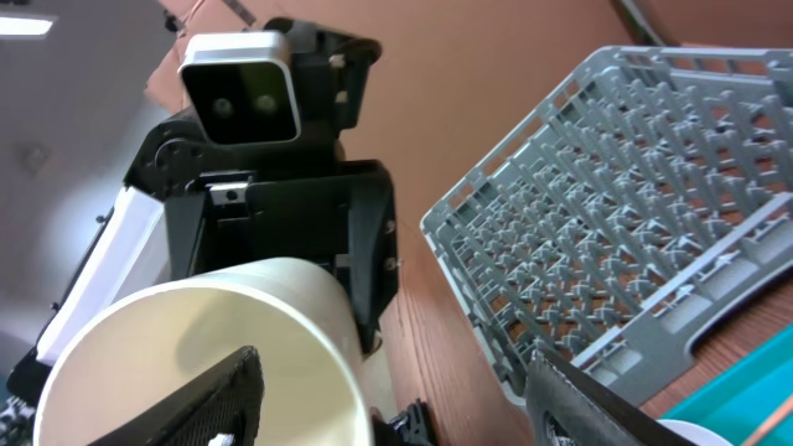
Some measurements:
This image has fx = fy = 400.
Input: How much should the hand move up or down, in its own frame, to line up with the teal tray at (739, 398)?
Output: The gripper should go 9.2 inches down.
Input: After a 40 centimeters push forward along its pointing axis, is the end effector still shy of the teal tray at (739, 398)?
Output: Nope.
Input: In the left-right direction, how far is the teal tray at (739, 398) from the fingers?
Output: Around 12.7 inches right.
